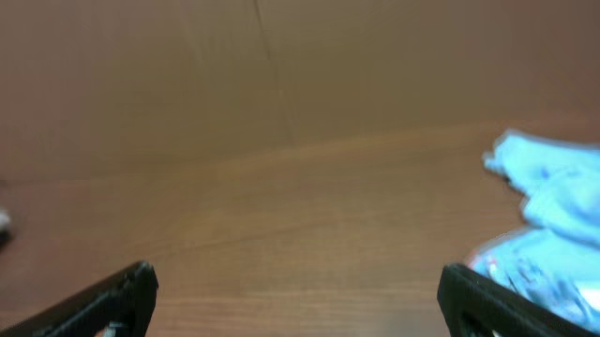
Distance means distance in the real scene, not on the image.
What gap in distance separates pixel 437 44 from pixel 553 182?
30.0 cm

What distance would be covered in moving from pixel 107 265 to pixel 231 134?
34.6 centimetres

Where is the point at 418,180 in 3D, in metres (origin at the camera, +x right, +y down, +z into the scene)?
(0.196, 0.021, 0.491)

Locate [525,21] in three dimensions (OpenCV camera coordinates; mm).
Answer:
(392, -250, 517)

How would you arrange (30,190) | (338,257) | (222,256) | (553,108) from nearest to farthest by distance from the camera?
(338,257)
(222,256)
(553,108)
(30,190)

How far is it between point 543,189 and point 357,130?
0.34 m

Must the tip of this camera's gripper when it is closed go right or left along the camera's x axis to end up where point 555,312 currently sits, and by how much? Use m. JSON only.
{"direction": "right", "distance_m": 0.207}

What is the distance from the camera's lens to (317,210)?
483mm

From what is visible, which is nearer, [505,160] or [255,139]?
[505,160]

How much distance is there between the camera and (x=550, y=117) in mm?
563

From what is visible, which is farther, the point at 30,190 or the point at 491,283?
the point at 30,190

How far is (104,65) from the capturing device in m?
0.62

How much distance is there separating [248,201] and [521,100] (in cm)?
56.2

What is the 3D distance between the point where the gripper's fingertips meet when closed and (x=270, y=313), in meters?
0.29

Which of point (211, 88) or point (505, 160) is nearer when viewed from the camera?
point (505, 160)

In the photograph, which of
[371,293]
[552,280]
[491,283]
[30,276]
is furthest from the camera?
[30,276]

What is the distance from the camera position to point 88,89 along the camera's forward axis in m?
0.65

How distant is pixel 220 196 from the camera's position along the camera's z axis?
575 millimetres

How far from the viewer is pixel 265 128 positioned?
2.203 feet

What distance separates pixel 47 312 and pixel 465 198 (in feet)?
1.55

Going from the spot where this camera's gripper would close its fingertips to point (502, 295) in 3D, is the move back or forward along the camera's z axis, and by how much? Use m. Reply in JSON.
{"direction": "back", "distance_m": 0.026}

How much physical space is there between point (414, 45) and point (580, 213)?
1.191 ft

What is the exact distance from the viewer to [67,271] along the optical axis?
482mm

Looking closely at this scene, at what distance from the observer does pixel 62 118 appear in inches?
27.57

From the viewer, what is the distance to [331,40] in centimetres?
56.0

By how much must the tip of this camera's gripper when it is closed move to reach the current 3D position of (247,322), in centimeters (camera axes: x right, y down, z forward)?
(-5.7, 14.3, 25.0)

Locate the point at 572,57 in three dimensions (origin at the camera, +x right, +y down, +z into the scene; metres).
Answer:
(0.495, -0.197, 0.542)
